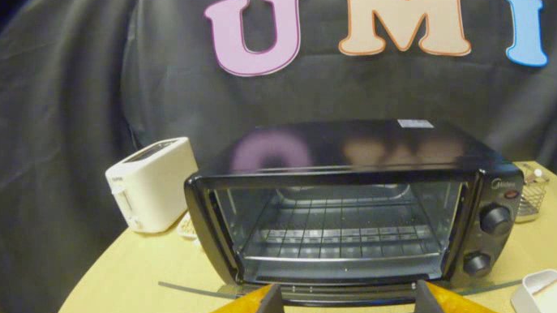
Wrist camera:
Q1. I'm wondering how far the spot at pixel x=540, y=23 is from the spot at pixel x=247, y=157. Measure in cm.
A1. about 89 cm

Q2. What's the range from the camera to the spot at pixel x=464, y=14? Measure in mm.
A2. about 462 mm

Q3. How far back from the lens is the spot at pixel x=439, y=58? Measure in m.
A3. about 0.53 m

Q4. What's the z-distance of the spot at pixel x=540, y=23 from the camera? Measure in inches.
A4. about 15 in

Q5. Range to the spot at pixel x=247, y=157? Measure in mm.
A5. about 262 mm

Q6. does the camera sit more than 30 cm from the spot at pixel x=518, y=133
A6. yes

